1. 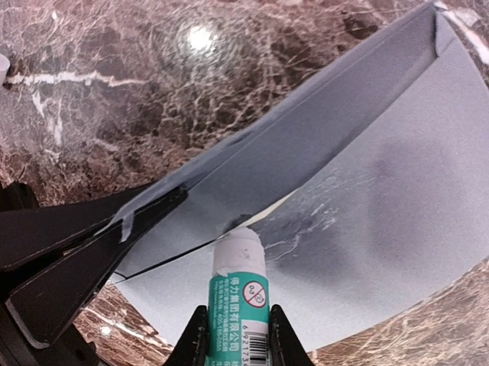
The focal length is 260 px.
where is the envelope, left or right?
Right.
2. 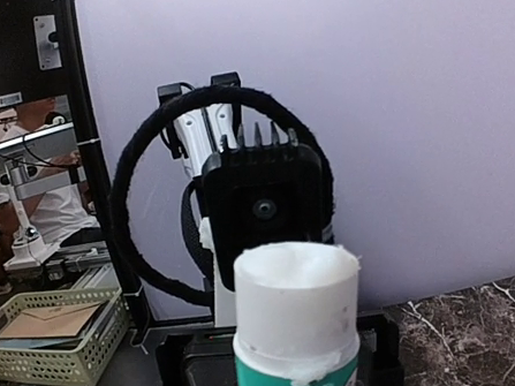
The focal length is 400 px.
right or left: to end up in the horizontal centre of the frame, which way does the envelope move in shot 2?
Right.
